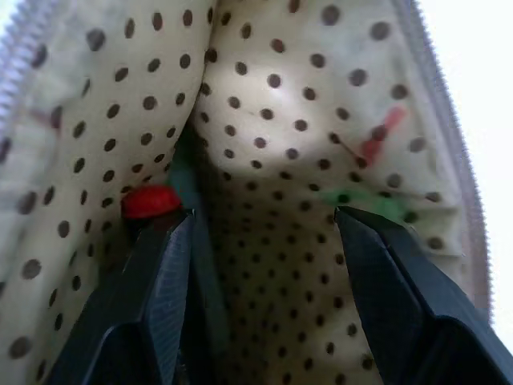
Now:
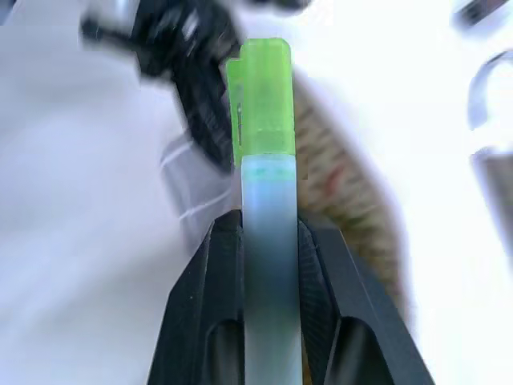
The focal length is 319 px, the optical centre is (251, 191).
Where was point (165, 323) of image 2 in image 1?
on the gripper
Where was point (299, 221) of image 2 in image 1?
on the gripper
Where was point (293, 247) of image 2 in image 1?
moved
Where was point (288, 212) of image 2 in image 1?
moved
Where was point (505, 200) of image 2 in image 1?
out of view
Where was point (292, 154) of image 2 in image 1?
moved
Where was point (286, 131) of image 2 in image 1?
moved
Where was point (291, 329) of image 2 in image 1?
moved
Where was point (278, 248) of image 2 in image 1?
moved
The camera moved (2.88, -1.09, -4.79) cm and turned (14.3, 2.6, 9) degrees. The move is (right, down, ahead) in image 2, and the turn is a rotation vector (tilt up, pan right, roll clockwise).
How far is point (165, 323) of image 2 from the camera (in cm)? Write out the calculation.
In image 1: it moves with the camera, so can't triangulate
Depth ~ 6.0 cm
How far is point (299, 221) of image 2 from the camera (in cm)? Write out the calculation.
In image 1: it moves with the camera, so can't triangulate
Depth ~ 8.6 cm
